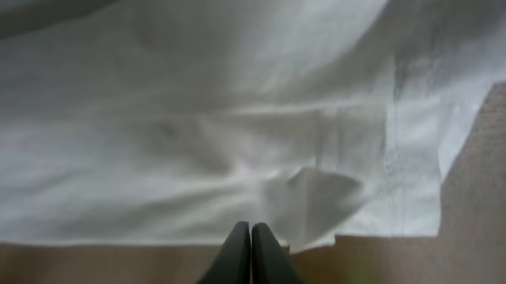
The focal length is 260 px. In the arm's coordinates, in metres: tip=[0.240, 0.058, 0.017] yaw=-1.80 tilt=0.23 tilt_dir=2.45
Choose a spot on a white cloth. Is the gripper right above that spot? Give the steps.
White cloth: pixel (206, 114)
Spot straight below the gripper: (257, 177)
Gap right in the picture ~ -0.021 m
Gap up in the picture ~ 0.032 m
Picture right, in the arm's axes = (cos(yaw), sin(yaw)) = (cos(-1.80), sin(-1.80)) = (-0.227, -0.974)
Picture up, in the arm's axes = (-sin(yaw), cos(yaw)) = (0.974, -0.227)
Move = gap right * picture right + gap up * picture up = -0.021 * (-0.227, -0.974) + 0.032 * (0.974, -0.227) = (0.036, 0.013) m
Goal = tip + move = (0.240, 0.058) + (0.036, 0.013) = (0.276, 0.071) m
Length of the move = sqrt(0.036**2 + 0.013**2) = 0.038 m
Lined up (within 0.02 m)? 0.038 >= 0.02, so no
